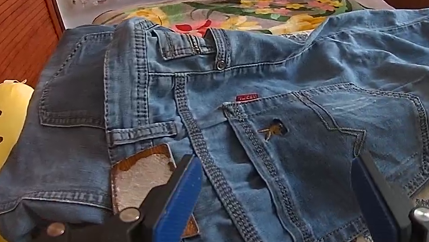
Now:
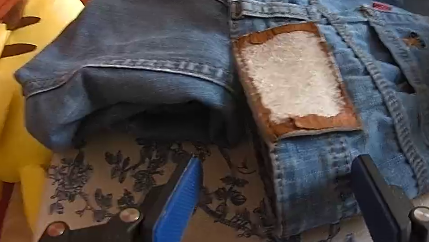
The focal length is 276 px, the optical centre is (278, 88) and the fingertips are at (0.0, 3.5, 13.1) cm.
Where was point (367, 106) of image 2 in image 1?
[206, 213]
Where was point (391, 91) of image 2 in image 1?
[233, 195]
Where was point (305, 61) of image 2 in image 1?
[155, 184]
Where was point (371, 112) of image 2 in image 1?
[211, 217]
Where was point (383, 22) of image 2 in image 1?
[245, 116]
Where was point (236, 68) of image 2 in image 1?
[111, 193]
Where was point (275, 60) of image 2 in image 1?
[134, 185]
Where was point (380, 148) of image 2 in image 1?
out of view
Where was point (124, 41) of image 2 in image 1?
[46, 171]
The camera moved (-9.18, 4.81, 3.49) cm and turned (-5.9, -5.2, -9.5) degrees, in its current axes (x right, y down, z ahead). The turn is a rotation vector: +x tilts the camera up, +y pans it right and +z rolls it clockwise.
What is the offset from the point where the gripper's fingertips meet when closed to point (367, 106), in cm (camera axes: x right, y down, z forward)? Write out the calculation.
Match in image 1: (206, 213)
Lens distortion: too large to triangulate
Estimated depth: about 14.3 cm
Right of the camera: about 4.8 cm
Down from the camera: about 1.0 cm
From the fingertips = (right, down, depth) - fingertips = (4.8, 1.0, 14.3) - (0.0, 3.5, 13.1) = (4.8, -2.5, 1.2) cm
Between the fingers? no
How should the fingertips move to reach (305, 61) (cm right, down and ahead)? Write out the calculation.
Match in image 1: (155, 184)
Lens distortion: too large to triangulate
Estimated depth: about 14.7 cm
Right of the camera = (x - centre x) * depth / focal length = (305 - 278) * 14.7 / 276 = 1.4 cm
Down from the camera = (y - centre y) * depth / focal length = (61 - 88) * 14.7 / 276 = -1.4 cm
From the fingertips = (right, down, depth) - fingertips = (1.4, -1.4, 14.7) - (0.0, 3.5, 13.1) = (1.4, -4.9, 1.6) cm
Between the fingers? no
